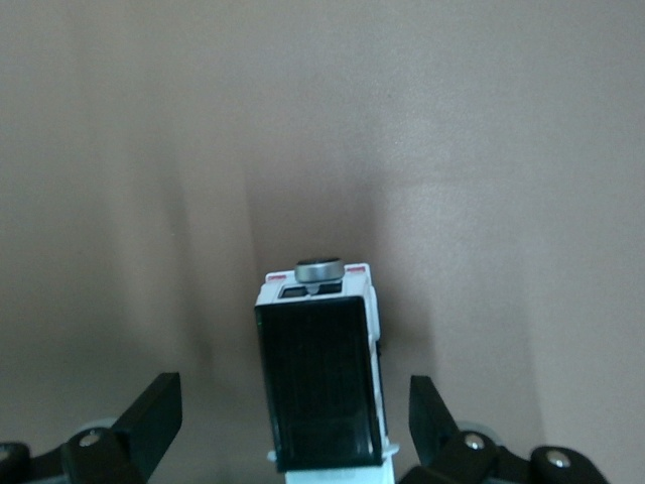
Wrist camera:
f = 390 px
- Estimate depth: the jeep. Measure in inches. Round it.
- 6 in
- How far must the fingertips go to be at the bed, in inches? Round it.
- not in this picture
